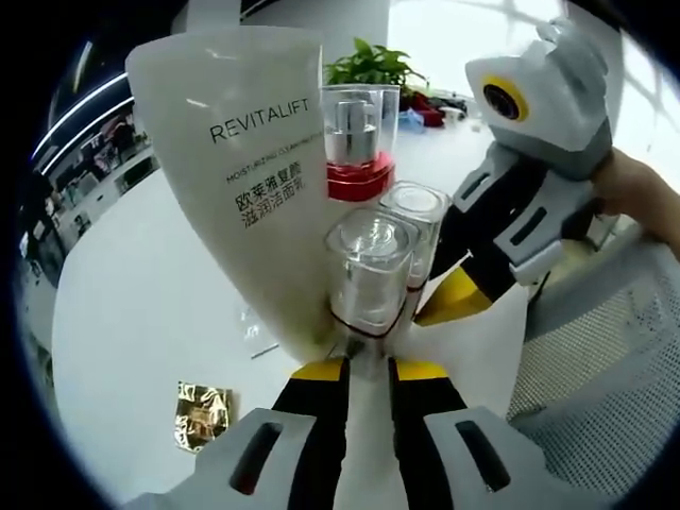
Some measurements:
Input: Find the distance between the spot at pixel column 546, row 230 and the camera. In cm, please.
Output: 8 centimeters
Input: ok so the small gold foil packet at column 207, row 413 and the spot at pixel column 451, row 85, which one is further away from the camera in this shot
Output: The spot at pixel column 451, row 85
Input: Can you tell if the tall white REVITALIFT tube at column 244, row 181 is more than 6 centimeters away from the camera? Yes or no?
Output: No
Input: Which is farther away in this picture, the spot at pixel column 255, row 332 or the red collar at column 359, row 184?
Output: The spot at pixel column 255, row 332
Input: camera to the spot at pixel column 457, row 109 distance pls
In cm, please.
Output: 81 centimeters
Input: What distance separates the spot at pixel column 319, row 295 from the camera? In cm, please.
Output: 9 centimeters
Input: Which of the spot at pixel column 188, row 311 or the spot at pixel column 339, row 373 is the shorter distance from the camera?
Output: The spot at pixel column 339, row 373
